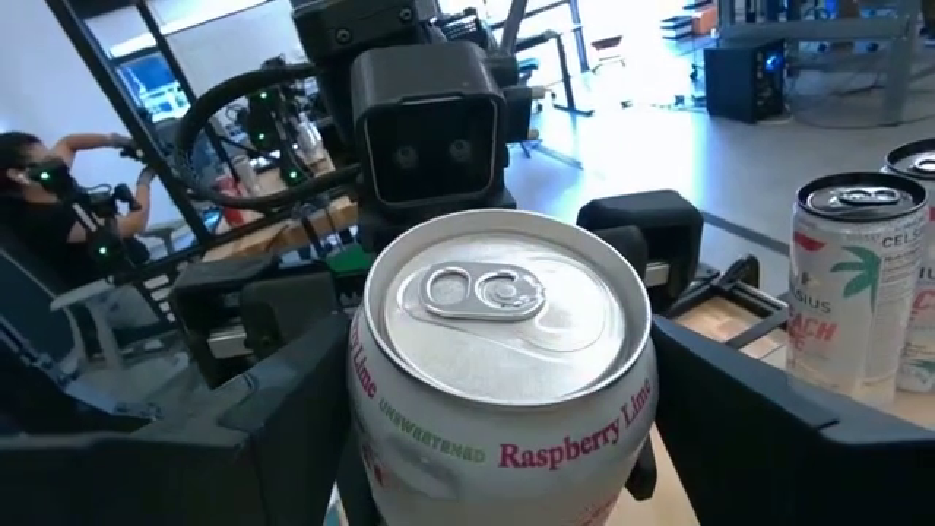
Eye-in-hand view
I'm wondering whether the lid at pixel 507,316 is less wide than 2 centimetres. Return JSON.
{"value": false}
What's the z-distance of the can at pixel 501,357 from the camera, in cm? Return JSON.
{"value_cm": 8.1}
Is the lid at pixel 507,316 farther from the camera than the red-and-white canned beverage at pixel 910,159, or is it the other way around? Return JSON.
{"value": "red-and-white canned beverage"}
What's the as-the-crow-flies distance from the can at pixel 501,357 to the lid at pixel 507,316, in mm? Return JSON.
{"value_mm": 8}
